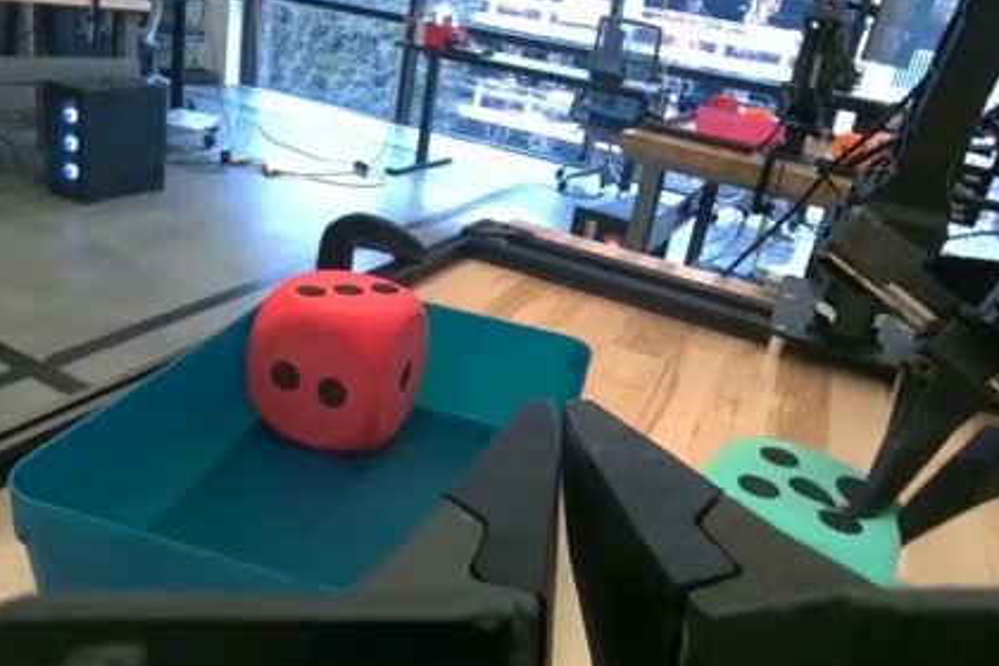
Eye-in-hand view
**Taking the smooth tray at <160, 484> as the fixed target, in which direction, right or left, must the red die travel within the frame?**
left

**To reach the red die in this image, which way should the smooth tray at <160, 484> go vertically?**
up

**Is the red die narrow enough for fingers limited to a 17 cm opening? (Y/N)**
Y

